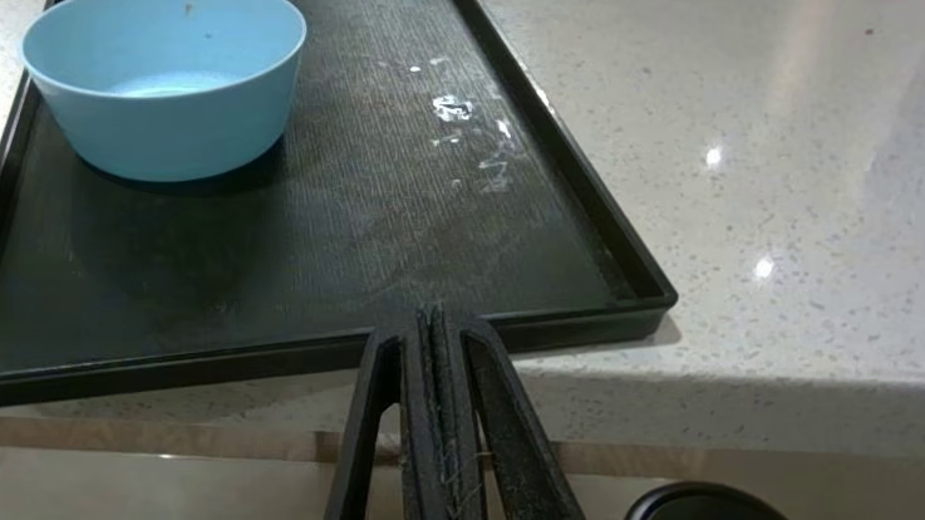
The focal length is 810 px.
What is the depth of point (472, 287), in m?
0.295
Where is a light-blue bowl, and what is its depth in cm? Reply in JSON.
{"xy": [158, 55], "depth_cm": 39.7}
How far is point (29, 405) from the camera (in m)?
0.257
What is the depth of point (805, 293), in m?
0.296
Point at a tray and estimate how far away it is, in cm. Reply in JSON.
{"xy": [421, 200], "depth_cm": 33.2}
